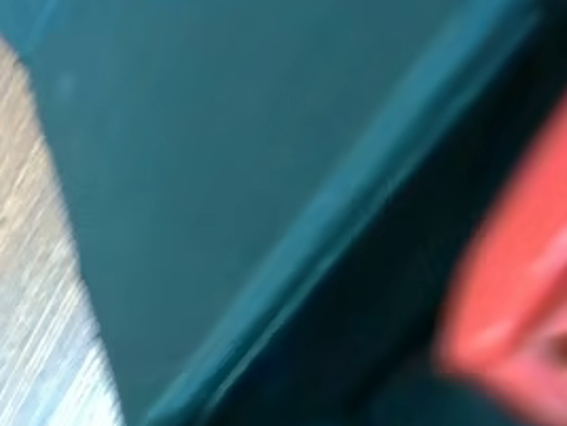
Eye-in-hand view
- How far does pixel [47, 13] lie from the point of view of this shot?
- Approximately 23.9 cm.
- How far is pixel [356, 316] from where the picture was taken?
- Estimated at 11.4 cm.
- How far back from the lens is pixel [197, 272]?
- Roughly 10.5 cm from the viewpoint.
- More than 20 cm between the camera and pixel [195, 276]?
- No
